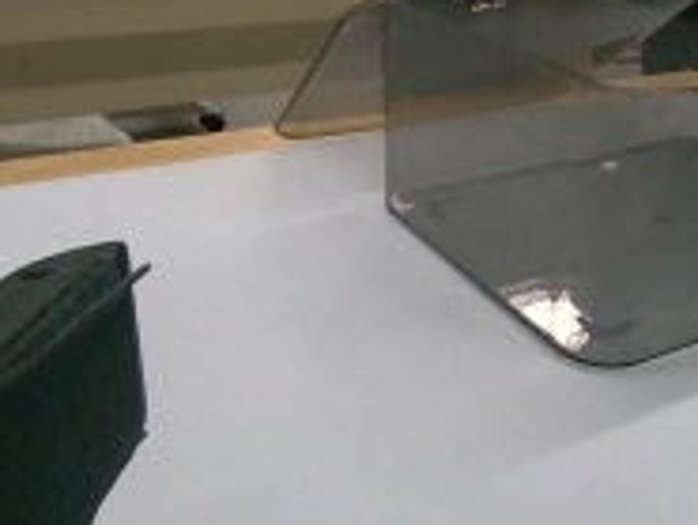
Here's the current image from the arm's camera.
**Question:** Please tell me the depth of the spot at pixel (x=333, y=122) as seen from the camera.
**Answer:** 46.6 cm

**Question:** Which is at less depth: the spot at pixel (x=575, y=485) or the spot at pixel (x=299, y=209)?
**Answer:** the spot at pixel (x=575, y=485)

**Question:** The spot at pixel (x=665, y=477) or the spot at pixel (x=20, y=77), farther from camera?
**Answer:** the spot at pixel (x=20, y=77)

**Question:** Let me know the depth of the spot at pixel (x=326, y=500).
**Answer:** 22.6 cm

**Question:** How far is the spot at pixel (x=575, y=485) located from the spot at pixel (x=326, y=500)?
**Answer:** 6.9 cm

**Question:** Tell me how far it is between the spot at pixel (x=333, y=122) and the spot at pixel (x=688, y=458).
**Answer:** 29.0 cm

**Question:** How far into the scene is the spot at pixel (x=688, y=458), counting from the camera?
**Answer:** 23.3 cm

